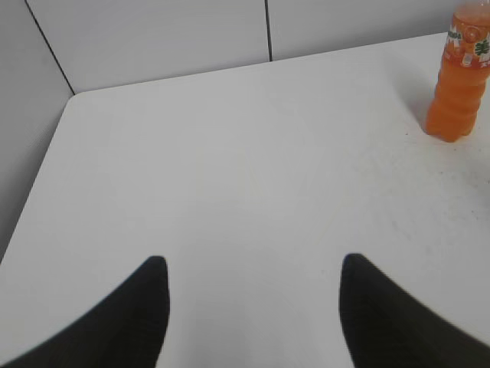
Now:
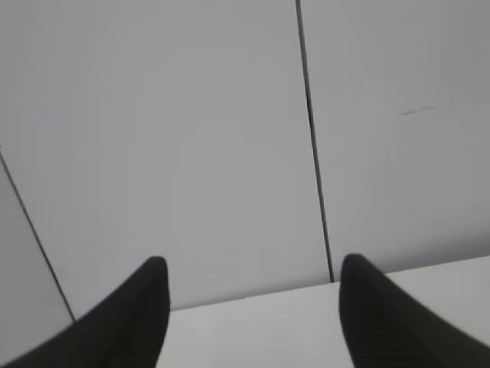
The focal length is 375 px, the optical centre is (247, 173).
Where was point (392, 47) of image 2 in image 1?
out of view
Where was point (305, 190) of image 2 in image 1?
out of view
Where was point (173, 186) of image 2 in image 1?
out of view
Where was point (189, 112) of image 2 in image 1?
out of view
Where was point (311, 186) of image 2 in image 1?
out of view
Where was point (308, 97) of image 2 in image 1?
out of view
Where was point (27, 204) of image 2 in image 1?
out of view
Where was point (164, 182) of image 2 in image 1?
out of view
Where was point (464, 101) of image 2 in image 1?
out of view
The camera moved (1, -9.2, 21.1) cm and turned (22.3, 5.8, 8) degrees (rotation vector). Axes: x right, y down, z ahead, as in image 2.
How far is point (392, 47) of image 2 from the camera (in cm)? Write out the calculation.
In image 1: out of view, so can't triangulate
Depth by eye ≈ 41.5 cm
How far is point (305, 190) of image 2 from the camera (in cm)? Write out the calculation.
In image 1: out of view, so can't triangulate
Depth by eye ≈ 47.1 cm
